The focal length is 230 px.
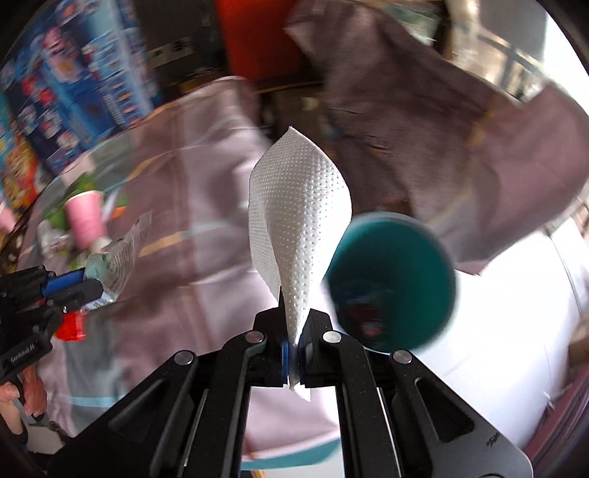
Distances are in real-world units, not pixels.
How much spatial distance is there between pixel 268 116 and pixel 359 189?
37.0cm

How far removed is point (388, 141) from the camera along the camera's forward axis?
377 mm

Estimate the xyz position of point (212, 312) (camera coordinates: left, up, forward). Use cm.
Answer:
(8.4, -8.0, 22.1)

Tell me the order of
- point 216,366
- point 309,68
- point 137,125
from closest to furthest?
point 216,366 → point 137,125 → point 309,68

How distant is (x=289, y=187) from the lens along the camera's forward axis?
104 mm

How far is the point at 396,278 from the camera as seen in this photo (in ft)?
1.483

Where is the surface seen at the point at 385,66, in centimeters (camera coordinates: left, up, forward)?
(-21.0, 38.1, 36.5)

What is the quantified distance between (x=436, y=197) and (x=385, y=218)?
0.116 meters

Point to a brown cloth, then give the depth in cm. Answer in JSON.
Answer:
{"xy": [441, 128], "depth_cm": 37.2}

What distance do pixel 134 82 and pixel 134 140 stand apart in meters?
0.157

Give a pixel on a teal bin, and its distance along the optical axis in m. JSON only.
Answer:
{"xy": [393, 282], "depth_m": 0.461}

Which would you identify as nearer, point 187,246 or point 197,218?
point 187,246

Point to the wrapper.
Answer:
[110,257]

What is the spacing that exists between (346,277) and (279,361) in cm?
44.0

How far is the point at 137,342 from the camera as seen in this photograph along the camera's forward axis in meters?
0.210

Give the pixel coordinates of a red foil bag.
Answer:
[71, 327]

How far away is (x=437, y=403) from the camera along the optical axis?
0.045 metres

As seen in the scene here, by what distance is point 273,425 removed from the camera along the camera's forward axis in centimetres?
16.1

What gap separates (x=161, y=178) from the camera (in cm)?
35.2

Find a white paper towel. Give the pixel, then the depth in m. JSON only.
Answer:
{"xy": [299, 220], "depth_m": 0.095}

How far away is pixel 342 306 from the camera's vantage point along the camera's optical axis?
469mm
